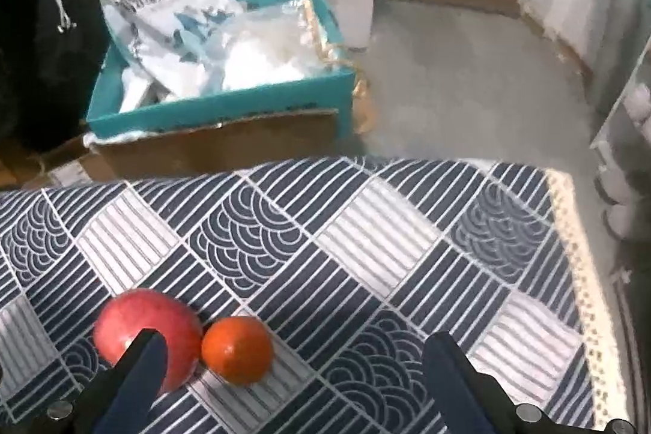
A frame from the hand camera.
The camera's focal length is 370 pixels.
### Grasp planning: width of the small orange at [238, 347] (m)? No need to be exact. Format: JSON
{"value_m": 0.05}

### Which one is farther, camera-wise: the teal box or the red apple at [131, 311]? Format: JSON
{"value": "teal box"}

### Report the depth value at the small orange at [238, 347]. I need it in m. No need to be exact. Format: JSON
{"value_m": 0.22}

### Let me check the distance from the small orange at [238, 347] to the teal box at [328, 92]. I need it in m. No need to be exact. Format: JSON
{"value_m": 0.33}

